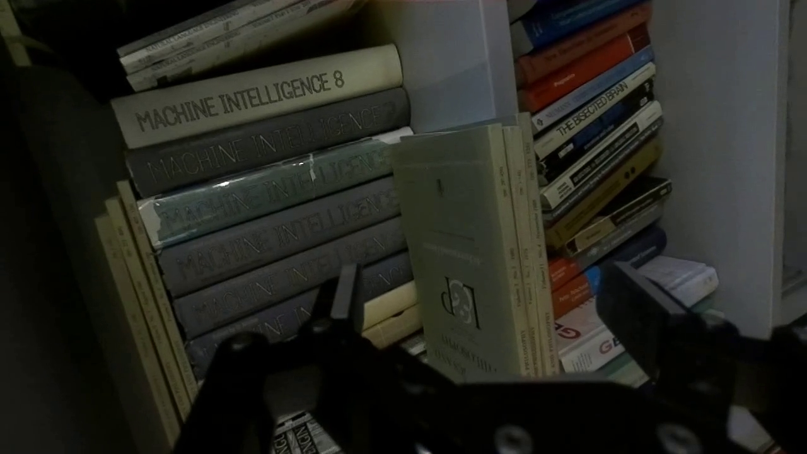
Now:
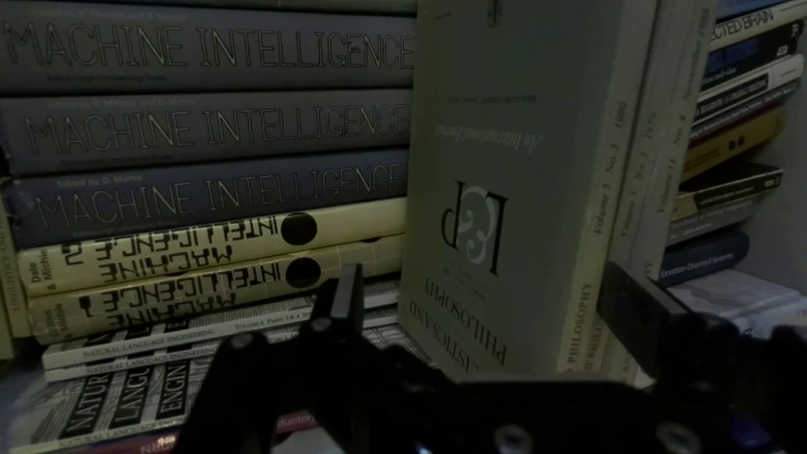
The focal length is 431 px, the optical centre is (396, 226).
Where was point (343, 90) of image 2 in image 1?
[360, 230]
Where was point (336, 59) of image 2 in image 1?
[353, 216]
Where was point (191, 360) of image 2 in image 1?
[307, 423]
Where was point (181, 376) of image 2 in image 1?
[305, 433]
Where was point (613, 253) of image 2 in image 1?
[529, 313]
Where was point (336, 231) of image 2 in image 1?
[375, 313]
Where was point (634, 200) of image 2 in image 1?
[529, 287]
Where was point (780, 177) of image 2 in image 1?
[670, 185]
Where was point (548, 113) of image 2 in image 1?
[480, 248]
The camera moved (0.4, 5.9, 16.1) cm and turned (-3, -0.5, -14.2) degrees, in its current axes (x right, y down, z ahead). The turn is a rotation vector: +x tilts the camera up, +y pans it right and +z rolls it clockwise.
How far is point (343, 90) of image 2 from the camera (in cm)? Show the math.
Match in image 1: (360, 230)
Lens distortion: small
With the camera's turn undone = (360, 230) rotated by (3, 0.5, 14.2) degrees = (367, 199)
Disparity in y = 199 - 90 = 109 px
Pixels from centre = 199 - 226 = -27 px
Depth = (focal length × move down - pixels from centre × move ahead) / disparity = (431 × 5.9 - (-27) × 16.1) / 109 = (2542.9 - (-434.7)) / 109 = 2977.6 / 109 = 27.3 cm
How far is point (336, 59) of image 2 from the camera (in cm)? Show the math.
Match in image 1: (353, 216)
Lens distortion: small
With the camera's turn undone = (353, 216) rotated by (3, 0.5, 14.2) degrees = (363, 184)
Disparity in y = 184 - 59 = 125 px
Pixels from centre = 184 - 226 = -42 px
Depth = (focal length × move down - pixels from centre × move ahead) / disparity = (431 × 5.9 - (-42) × 16.1) / 125 = (2542.9 - (-676.2)) / 125 = 3219.1 / 125 = 25.8 cm
